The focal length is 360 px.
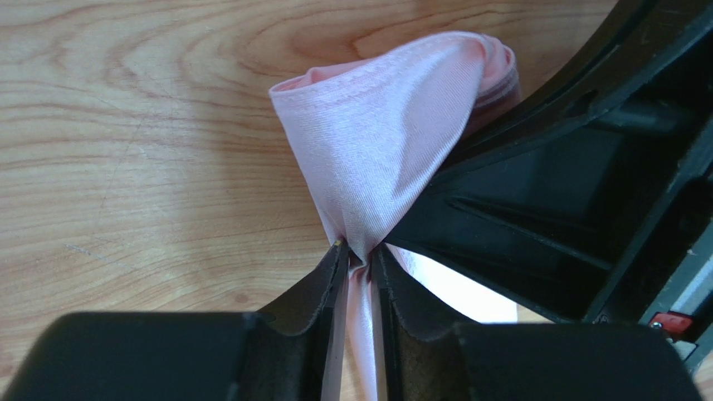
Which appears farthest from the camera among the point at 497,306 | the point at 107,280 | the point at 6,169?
the point at 497,306

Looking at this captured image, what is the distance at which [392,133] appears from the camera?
0.114m

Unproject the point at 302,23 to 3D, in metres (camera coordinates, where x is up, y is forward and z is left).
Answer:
(0.059, 0.117, 0.019)

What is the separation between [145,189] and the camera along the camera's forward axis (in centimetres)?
12.4

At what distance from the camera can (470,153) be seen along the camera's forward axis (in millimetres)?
109

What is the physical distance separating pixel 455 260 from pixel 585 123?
0.058 m

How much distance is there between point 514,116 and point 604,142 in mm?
25

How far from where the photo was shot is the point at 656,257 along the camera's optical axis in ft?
0.288

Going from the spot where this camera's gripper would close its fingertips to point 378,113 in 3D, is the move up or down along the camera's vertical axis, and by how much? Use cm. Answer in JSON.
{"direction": "up", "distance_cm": 4.7}

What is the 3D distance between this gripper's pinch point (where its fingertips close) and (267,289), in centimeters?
4.4

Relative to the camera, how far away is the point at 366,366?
0.184m

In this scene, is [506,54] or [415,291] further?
[506,54]

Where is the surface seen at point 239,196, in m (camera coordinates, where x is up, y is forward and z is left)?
(0.003, 0.134, 0.046)

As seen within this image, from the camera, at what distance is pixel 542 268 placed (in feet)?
0.383

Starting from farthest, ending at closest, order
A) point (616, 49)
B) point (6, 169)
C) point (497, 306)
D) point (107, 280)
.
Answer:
point (497, 306) → point (107, 280) → point (6, 169) → point (616, 49)

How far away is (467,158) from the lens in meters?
0.109

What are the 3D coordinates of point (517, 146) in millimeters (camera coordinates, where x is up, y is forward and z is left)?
(16, 97, -42)

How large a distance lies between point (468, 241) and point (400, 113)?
0.048 metres

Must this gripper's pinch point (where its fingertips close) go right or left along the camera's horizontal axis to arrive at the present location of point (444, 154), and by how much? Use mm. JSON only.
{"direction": "right", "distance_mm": 27}

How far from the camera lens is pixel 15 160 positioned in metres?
0.109

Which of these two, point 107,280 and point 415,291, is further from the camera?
point 107,280

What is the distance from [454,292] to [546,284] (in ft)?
0.208

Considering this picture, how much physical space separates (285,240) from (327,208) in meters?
0.034

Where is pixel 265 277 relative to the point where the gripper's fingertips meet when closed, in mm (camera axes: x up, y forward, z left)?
(-12, 3, 40)

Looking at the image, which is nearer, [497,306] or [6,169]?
[6,169]

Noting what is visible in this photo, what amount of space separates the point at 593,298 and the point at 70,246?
169mm

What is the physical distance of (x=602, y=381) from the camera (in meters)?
0.030
